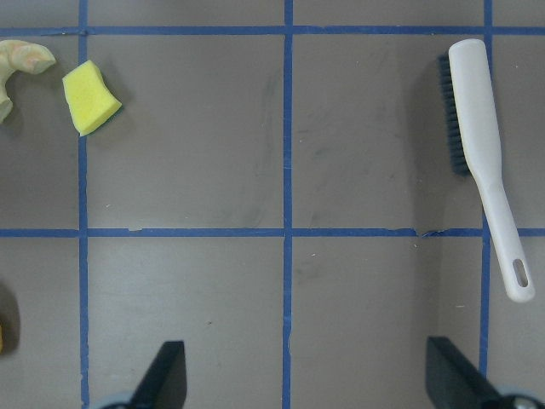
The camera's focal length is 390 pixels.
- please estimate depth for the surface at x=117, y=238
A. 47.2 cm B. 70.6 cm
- A
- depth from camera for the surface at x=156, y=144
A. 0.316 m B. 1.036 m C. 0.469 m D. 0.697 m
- C
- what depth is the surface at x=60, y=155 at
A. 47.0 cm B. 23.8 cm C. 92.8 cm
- A
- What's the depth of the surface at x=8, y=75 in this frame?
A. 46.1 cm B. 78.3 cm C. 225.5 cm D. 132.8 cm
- A
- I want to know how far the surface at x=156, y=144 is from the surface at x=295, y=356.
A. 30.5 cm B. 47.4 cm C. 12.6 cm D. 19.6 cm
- A
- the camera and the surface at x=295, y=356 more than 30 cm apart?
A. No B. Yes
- B
